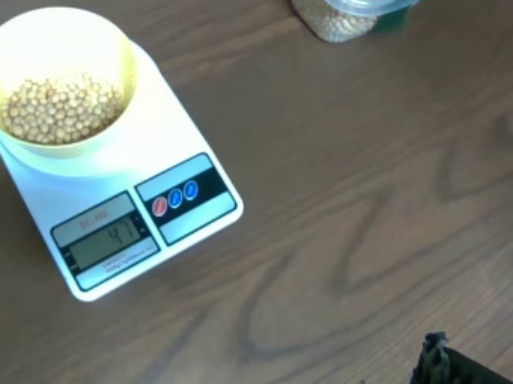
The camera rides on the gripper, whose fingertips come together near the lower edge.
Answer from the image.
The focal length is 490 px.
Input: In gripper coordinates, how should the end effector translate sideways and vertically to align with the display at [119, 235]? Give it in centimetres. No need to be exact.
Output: To line the gripper up with the display at [119, 235] in its own frame, it should move 5 cm to the left and 12 cm down.
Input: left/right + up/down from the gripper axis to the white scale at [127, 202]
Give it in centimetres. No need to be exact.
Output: Aligning the claw with the white scale at [127, 202] in the end effector's frame takes 5 cm to the left and 10 cm down.
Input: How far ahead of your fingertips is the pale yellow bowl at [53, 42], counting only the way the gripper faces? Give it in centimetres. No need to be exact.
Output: I'd say 33 cm.
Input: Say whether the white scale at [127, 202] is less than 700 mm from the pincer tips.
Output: yes
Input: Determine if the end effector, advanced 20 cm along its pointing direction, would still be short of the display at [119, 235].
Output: yes
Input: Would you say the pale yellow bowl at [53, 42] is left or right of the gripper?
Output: For the pale yellow bowl at [53, 42], it's left.
